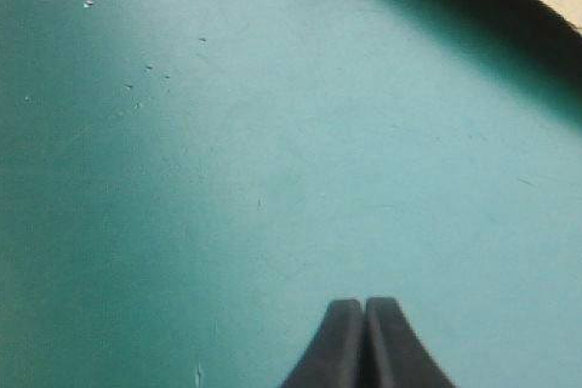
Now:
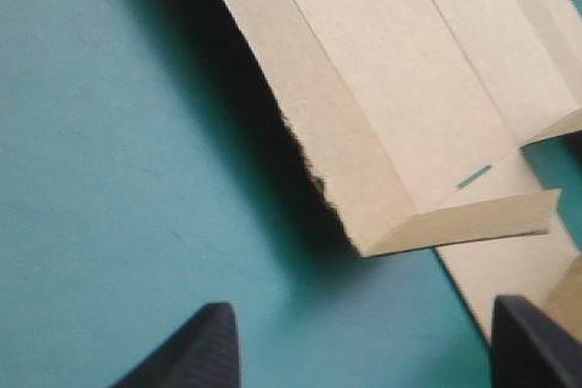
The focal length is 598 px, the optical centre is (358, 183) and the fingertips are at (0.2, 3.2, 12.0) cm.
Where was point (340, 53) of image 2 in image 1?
out of view
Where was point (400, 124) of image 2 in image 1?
out of view
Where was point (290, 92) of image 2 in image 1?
[572, 1]
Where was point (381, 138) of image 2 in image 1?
out of view
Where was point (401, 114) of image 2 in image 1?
out of view
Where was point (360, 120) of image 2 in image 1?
out of view
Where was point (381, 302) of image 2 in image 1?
out of view
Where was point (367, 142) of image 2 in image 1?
out of view
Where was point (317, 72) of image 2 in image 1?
out of view
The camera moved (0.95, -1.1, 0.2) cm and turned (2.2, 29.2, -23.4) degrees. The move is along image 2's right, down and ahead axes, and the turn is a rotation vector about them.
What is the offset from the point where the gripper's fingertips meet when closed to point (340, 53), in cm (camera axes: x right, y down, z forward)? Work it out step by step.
In image 1: out of view, so can't triangulate
Estimated depth ~ 35.3 cm
Right of the camera = (x - centre x) * depth / focal length = (340 - 358) * 35.3 / 598 = -1.1 cm
Down from the camera = (y - centre y) * depth / focal length = (53 - 183) * 35.3 / 598 = -7.7 cm
Offset = (right, down, depth) - fingertips = (-1.1, -7.7, 35.3) - (0.2, 3.2, 12.0) = (-1.3, -10.9, 23.3) cm
Is that point where the fingertips would close? no
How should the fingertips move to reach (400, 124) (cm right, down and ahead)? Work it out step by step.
In image 1: out of view, so can't triangulate
Estimated depth ~ 37.2 cm
Right of the camera = (x - centre x) * depth / focal length = (400 - 358) * 37.2 / 598 = 2.6 cm
Down from the camera = (y - centre y) * depth / focal length = (124 - 183) * 37.2 / 598 = -3.7 cm
Offset = (right, down, depth) - fingertips = (2.6, -3.7, 37.2) - (0.2, 3.2, 12.0) = (2.4, -6.9, 25.2) cm
Is that point where the fingertips would close? no
